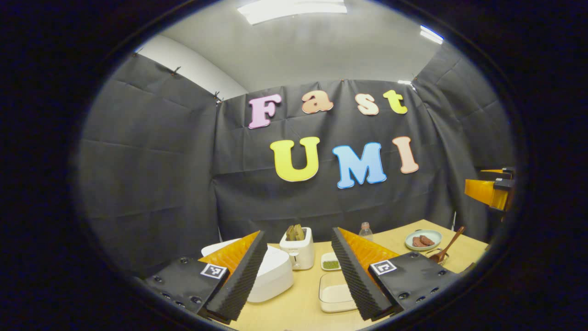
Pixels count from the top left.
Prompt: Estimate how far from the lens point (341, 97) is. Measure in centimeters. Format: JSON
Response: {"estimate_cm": 103}

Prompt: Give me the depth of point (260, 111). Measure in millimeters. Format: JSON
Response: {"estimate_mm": 1141}

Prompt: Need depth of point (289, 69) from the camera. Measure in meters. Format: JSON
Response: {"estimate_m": 2.24}

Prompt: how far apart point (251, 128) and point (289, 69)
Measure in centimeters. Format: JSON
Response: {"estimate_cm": 213}

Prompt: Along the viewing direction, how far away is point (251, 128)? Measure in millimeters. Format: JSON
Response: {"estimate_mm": 1114}

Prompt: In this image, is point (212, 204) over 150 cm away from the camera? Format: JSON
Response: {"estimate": false}

